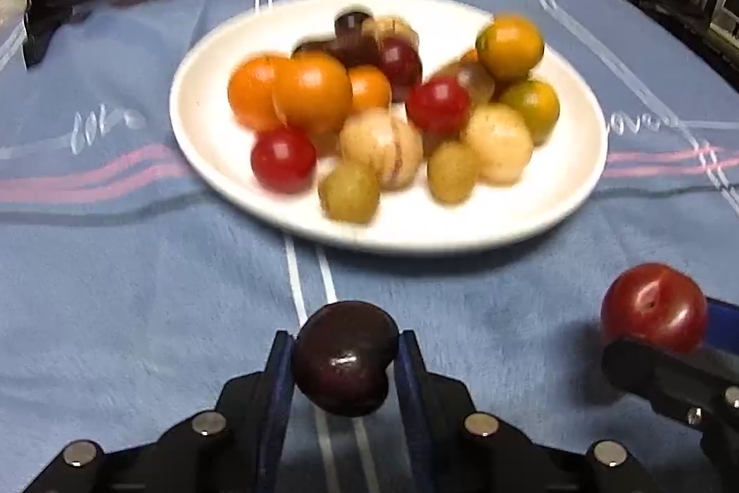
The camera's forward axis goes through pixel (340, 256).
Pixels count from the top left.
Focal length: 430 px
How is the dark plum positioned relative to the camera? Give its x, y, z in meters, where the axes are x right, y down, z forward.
0.000, 0.031, 0.105

